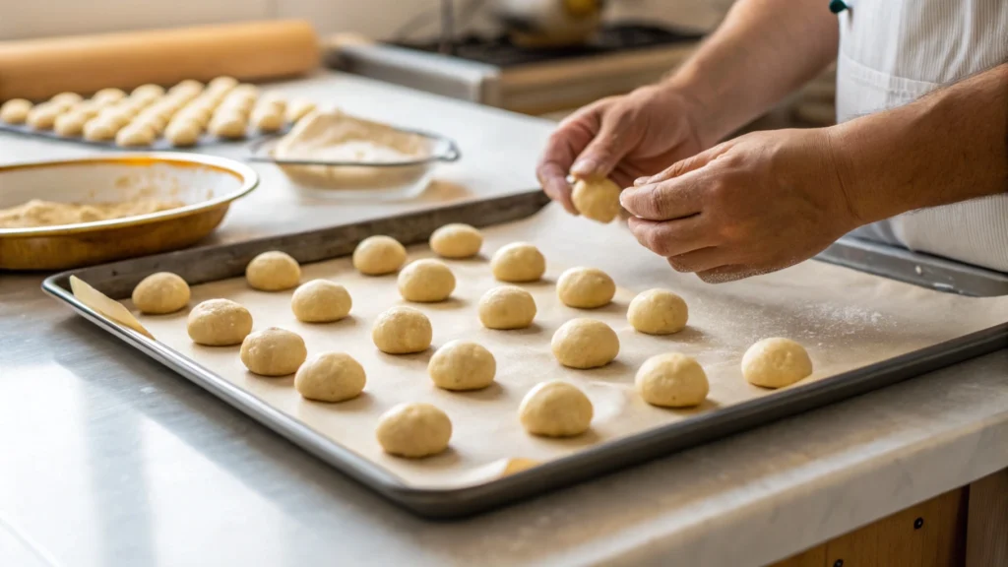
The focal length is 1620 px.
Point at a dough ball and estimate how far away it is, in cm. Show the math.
Location: (413, 430)
Edge pixels: (375, 432), (451, 429)
Span in pixels = sqrt((451 - 375)^2 + (432 - 429)^2) = 76 px
True span: about 4.2 cm
Depth = focal length * true span / span in pixels = 1620 * 4.2 / 76 = 89.5 cm
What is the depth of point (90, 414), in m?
0.96
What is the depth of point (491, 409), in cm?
98.2
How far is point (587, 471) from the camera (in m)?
0.86
